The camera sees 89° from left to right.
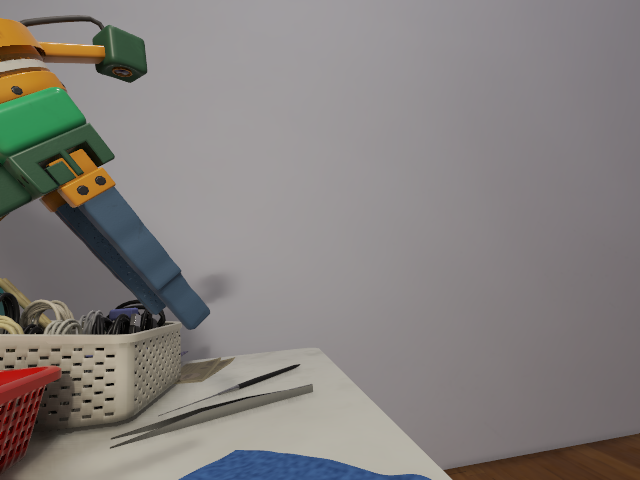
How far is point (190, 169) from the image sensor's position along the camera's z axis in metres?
0.787

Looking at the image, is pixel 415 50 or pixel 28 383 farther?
pixel 415 50

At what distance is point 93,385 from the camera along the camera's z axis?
0.893ft

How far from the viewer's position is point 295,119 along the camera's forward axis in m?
0.852

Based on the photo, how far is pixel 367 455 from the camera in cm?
18.9

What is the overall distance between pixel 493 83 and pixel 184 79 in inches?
34.41

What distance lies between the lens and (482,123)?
0.940 metres

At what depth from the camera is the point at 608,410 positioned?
33.27 inches

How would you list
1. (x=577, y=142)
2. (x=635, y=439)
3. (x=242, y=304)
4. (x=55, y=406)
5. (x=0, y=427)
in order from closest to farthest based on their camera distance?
(x=0, y=427)
(x=55, y=406)
(x=242, y=304)
(x=635, y=439)
(x=577, y=142)

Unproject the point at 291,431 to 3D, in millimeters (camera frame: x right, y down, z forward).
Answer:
(-20, 136, 231)

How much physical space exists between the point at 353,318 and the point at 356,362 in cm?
10.1

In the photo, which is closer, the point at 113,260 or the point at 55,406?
the point at 113,260

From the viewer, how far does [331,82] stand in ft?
2.912

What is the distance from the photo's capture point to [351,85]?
0.895 m

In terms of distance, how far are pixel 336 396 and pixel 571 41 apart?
1.342 metres

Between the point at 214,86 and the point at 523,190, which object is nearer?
the point at 214,86

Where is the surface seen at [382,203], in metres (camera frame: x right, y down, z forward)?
(0.163, -0.095, 0.849)

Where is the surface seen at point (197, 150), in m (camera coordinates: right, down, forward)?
(-0.300, -0.219, 0.798)

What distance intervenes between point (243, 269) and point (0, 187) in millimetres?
613

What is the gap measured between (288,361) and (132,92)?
0.750 m

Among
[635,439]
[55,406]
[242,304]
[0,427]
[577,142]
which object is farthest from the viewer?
[577,142]

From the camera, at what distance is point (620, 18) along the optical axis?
1100 millimetres

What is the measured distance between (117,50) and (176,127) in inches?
25.78
